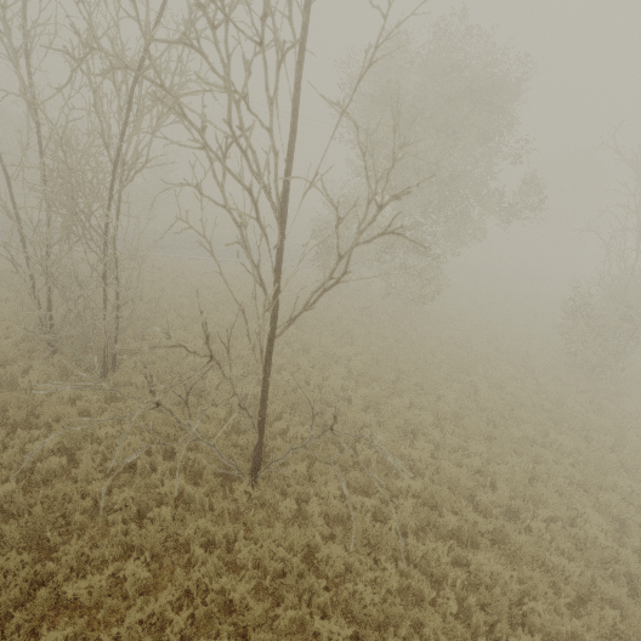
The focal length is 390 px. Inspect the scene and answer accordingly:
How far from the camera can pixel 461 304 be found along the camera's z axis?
24224 mm

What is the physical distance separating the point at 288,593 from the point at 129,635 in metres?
2.39

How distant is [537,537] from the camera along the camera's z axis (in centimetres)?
880

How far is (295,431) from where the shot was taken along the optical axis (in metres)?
10.3

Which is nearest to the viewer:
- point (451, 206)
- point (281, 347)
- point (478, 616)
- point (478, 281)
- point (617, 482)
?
point (478, 616)

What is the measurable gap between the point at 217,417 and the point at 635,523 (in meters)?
10.9

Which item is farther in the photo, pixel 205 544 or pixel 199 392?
pixel 199 392

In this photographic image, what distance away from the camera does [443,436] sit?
1202 centimetres

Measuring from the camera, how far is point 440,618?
21.3 ft

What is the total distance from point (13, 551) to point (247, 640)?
3.79m

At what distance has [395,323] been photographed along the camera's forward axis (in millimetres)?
19374

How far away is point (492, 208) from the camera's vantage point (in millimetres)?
19257

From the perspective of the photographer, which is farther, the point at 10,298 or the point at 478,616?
the point at 10,298

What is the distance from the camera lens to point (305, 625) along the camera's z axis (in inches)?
262

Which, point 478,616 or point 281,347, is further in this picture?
point 281,347

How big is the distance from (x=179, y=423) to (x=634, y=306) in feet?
56.6

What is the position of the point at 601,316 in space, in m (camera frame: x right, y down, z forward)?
(12.11, -0.22, 16.54)

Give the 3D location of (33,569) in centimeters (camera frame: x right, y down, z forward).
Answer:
(-431, 373, 616)

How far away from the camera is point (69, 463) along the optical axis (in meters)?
8.78

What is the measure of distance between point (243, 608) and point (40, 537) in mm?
3782

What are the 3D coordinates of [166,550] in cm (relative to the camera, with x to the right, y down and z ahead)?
(-279, 416, 739)

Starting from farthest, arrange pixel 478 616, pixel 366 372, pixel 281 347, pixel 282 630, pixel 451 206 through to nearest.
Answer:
pixel 451 206 → pixel 281 347 → pixel 366 372 → pixel 478 616 → pixel 282 630

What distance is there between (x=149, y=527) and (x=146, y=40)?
7.76 meters
